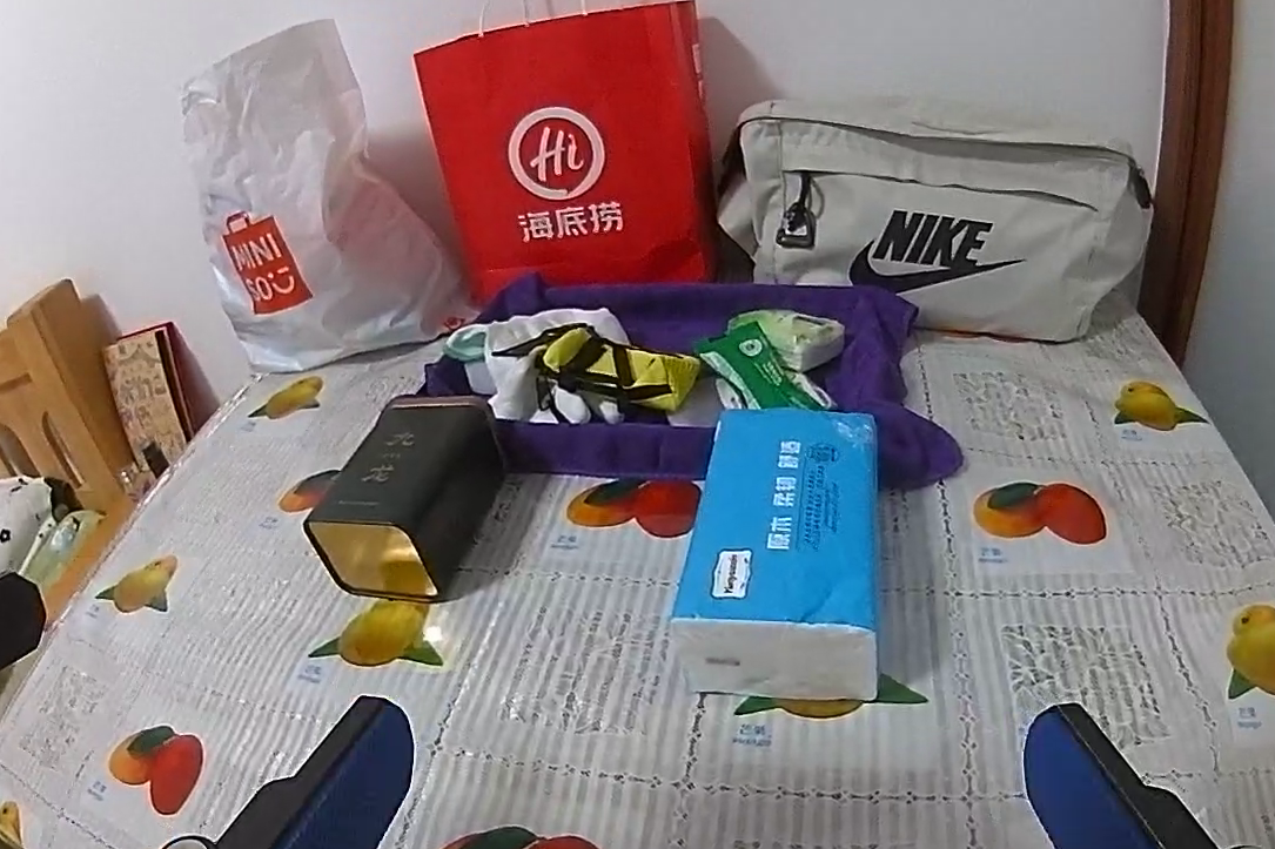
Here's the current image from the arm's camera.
If the photo were a map with north at the top, would the blue tissue pack be north of the green packet at 740,354? no
For which would a laser rangefinder at the camera measure a shorter light flight time: the green packet at 740,354 or the blue tissue pack? the blue tissue pack
If the photo is trimmed a little at a time from the bottom, which of the green packet at 740,354 or the blue tissue pack gets cut off first? the blue tissue pack
Suppose the left side of the image were blacked out. Would the dark box at 408,502 be hidden? yes
